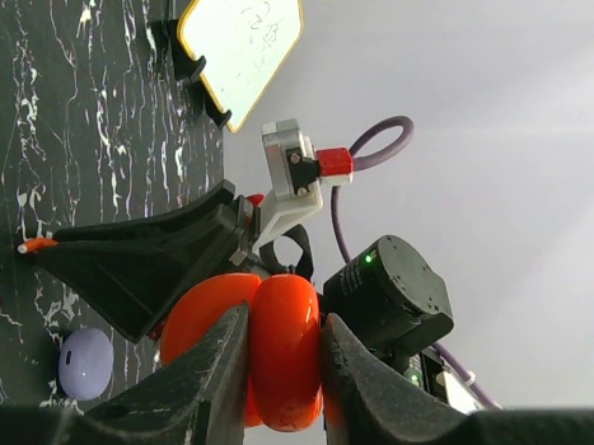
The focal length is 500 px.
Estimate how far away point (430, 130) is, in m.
0.83
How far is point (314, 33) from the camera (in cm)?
85.4
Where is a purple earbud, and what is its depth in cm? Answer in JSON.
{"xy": [85, 361], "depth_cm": 32.9}
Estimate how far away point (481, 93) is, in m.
0.82
